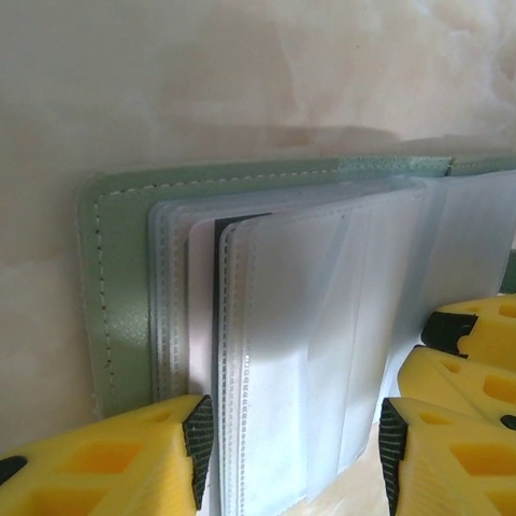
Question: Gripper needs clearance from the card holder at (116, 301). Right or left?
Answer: right

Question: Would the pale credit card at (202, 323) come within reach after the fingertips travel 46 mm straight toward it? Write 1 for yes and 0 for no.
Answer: 1

